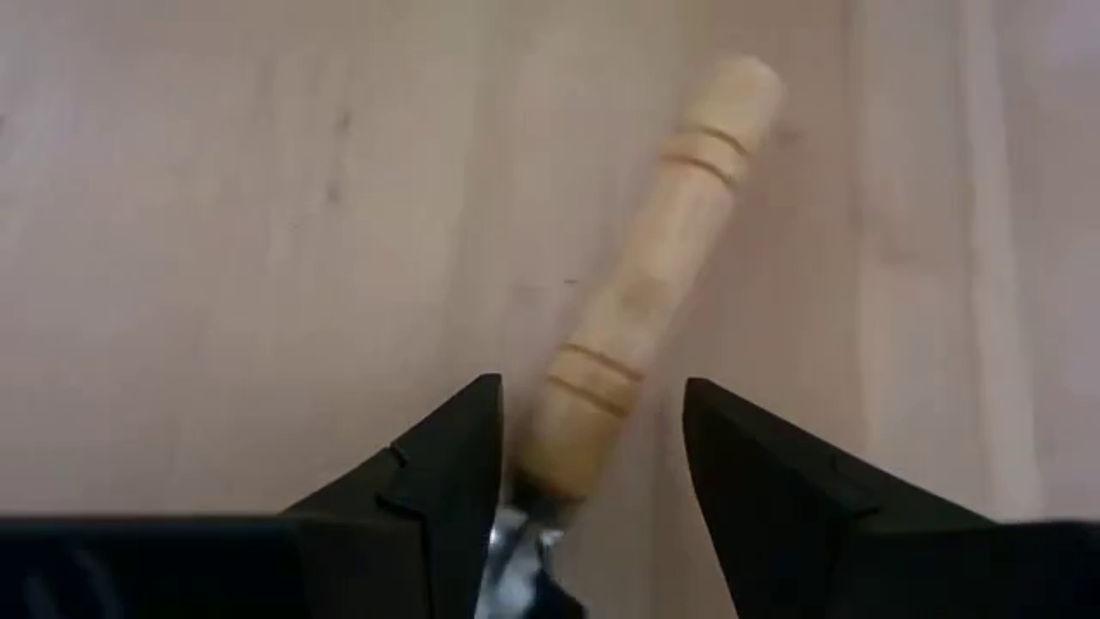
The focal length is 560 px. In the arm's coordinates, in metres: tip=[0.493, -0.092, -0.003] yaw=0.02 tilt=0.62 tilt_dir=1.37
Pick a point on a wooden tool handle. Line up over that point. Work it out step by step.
Wooden tool handle: at (602, 363)
Going straight down, the gripper lands at: (600, 403)
Gap right in the picture ≈ -0.002 m
Gap up in the picture ≈ 0.007 m
Picture right, in the arm's axes = (cos(yaw), sin(yaw)) = (cos(0.02), sin(0.02)) = (1.000, 0.020)
Picture up, in the arm's axes = (-sin(yaw), cos(yaw)) = (-0.020, 1.000)
Move = gap right · picture right + gap up · picture up = -0.002 · (1.000, 0.020) + 0.007 · (-0.020, 1.000) = (-0.002, 0.007) m
New position = tip + move = (0.493, -0.092) + (-0.002, 0.007) = (0.491, -0.085) m
Length of the move = √((-0.002)² + 0.007²) = 0.007 m
Lined up already (within 0.02 m)? 0.007 < 0.02, so yes
